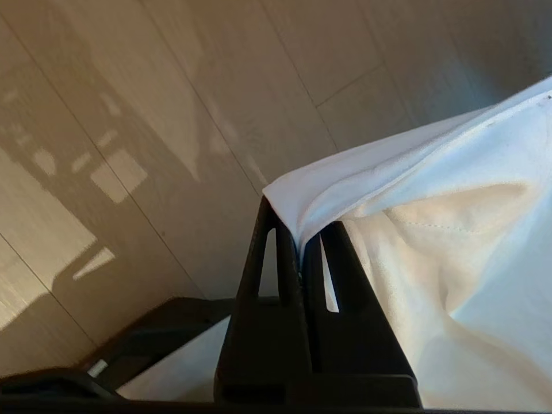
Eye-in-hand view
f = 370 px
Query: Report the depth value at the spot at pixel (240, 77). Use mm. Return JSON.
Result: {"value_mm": 735}
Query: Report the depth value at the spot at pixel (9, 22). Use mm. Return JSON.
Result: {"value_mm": 593}
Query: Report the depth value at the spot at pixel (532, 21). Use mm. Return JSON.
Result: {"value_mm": 1016}
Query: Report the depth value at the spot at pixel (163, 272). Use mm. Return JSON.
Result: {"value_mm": 730}
